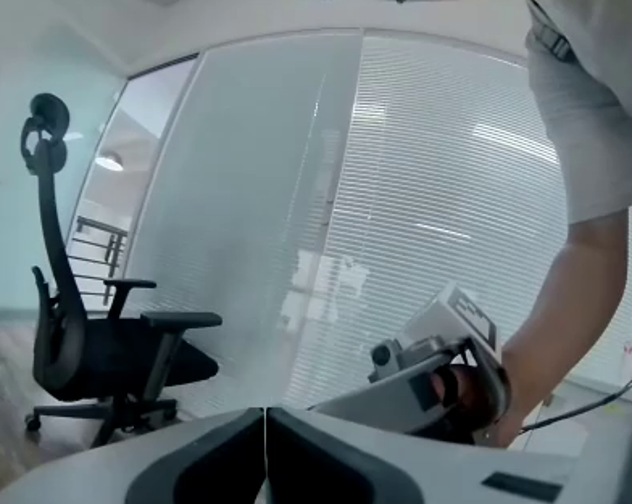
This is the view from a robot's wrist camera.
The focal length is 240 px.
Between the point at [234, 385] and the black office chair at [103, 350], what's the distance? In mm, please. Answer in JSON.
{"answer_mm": 581}
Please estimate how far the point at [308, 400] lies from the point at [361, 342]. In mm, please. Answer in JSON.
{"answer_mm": 313}
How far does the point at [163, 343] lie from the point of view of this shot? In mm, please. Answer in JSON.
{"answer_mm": 514}
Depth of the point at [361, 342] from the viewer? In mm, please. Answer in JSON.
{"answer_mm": 909}
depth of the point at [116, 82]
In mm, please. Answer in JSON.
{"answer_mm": 1612}
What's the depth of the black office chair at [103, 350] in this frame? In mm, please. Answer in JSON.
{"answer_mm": 505}
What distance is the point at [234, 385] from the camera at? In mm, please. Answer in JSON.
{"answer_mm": 913}
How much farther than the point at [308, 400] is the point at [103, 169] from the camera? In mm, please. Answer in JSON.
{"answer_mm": 804}
